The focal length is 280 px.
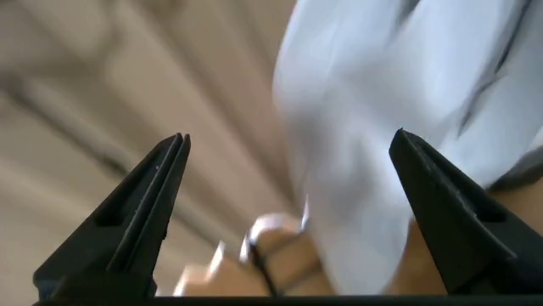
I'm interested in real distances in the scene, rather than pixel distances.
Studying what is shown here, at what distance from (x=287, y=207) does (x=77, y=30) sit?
73.8cm

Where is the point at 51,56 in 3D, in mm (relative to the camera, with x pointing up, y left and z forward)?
(158, 367, 461)

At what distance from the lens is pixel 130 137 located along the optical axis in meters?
0.598

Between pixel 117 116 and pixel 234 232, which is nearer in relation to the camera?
pixel 117 116

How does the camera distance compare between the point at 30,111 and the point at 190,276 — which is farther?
the point at 190,276

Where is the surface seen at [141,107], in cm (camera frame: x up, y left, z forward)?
(8.9, 26.6, 57.1)

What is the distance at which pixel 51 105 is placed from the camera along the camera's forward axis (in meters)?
0.474

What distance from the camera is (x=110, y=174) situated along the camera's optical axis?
0.577 m

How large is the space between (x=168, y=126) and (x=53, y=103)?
208 millimetres

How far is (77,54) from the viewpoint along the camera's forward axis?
0.475m

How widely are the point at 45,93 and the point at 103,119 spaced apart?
10.4 centimetres

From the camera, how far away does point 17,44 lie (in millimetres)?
426

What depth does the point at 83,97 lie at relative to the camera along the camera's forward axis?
0.513 metres

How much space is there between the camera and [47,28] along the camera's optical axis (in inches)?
17.26

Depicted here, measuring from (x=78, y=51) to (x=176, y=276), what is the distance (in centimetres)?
73.4

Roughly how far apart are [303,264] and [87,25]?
2.925 feet

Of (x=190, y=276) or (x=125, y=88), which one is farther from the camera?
(x=190, y=276)

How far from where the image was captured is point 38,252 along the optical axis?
0.629 metres

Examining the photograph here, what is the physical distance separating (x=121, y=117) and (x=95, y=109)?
5.1cm

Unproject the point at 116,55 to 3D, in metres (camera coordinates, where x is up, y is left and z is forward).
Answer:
(0.169, 0.273, 0.490)

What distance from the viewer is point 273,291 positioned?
3.101ft
